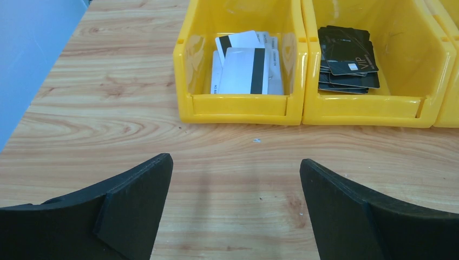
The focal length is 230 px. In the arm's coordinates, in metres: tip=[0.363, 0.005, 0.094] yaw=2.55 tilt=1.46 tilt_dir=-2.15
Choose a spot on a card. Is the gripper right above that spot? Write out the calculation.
Card: at (246, 67)
Where the gripper would land: (239, 201)
Gap right in the image ≈ 0.007 m
Gap up in the image ≈ 0.147 m
Image right, in the arm's axes = (cos(yaw), sin(yaw)) = (cos(2.55), sin(2.55)) = (-0.830, 0.558)
Image up, in the arm's axes = (-sin(yaw), cos(yaw)) = (-0.558, -0.830)
Move = gap right × image right + gap up × image up = 0.007 × (-0.830, 0.558) + 0.147 × (-0.558, -0.830) = (-0.088, -0.118) m
Goal = tip + move = (0.363, 0.005) + (-0.088, -0.118) = (0.275, -0.113) m
Length of the move = √((-0.088)² + (-0.118)²) = 0.147 m
Lined up (within 0.02 m)? 0.147 ≥ 0.02, so no
